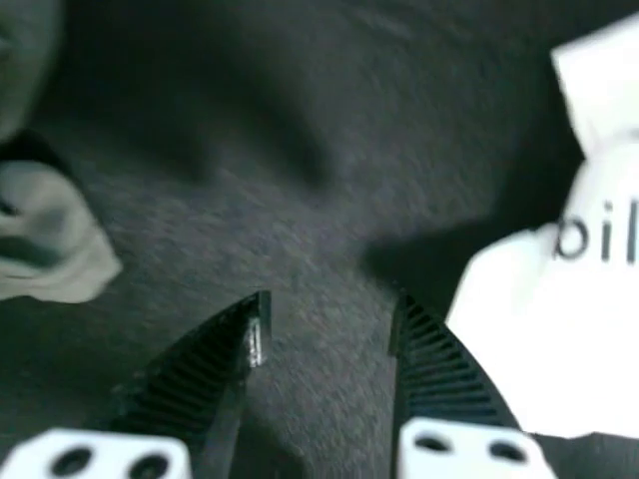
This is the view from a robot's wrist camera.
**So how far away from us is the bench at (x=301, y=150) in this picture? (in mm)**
roughly 172 millimeters

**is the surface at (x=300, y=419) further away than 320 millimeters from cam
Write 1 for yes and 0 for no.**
0

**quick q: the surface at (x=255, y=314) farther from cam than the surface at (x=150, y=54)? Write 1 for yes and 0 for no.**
0

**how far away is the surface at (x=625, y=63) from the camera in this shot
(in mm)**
roughly 141 millimeters

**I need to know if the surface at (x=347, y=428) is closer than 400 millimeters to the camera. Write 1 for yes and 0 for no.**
1

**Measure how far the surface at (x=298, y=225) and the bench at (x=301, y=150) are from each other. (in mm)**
roughly 30 millimeters

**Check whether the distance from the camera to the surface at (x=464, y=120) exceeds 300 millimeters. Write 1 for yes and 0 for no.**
0

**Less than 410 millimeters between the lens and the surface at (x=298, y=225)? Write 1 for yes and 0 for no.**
1

